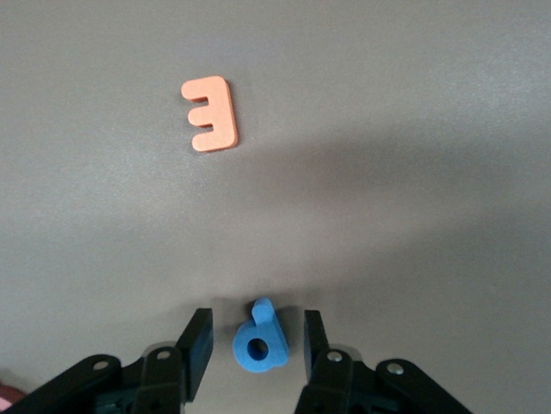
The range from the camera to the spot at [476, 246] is 15.9 cm.
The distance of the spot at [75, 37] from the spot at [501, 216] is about 21.8 cm.
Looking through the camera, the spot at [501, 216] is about 15.6 cm away.
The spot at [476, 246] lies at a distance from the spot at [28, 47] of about 23.4 cm.
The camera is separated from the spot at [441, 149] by 15.4 cm.
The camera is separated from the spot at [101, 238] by 16.9 cm.
